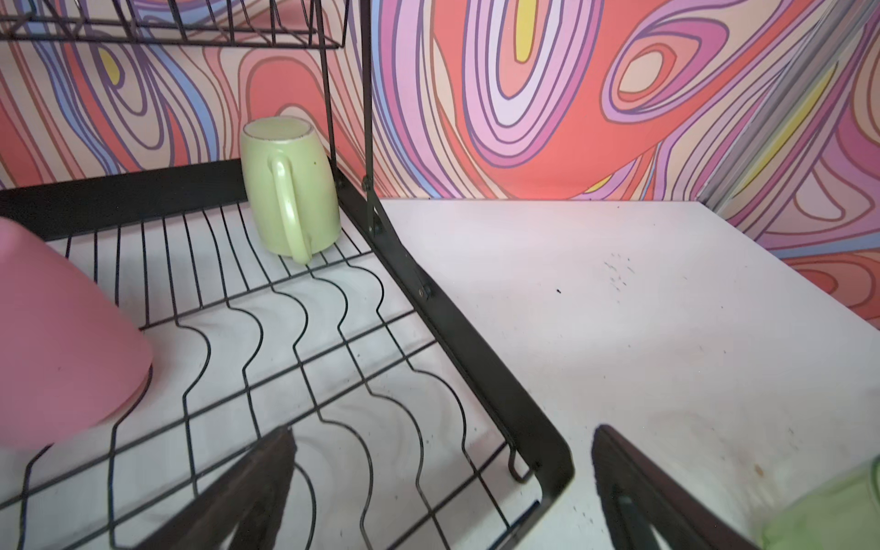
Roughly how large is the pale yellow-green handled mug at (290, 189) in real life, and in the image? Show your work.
Physical size ≈ 12.7 cm
Opposite edges: (275, 116), (306, 263)
Apparent size = √((306 - 275)² + (263 - 116)²) = 150 px
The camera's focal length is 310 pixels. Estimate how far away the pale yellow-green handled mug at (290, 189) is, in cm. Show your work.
Distance = focal length × physical size / apparent size = 310 × 12.7 / 150 = 26.2 cm
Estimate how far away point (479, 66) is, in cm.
41.2
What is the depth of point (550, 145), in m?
0.497
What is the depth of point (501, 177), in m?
0.515
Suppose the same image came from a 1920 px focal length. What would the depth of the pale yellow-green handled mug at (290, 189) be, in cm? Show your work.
Distance = focal length × physical size / apparent size = 1920 × 12.7 / 150 = 162.6 cm
